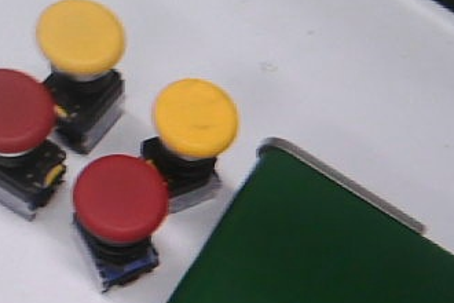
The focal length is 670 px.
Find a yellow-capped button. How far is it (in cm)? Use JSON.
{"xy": [196, 115], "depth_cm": 29.2}
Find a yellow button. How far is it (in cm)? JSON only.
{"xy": [79, 35], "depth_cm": 29.3}
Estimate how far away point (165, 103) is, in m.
0.292
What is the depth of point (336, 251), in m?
0.289
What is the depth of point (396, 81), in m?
0.411
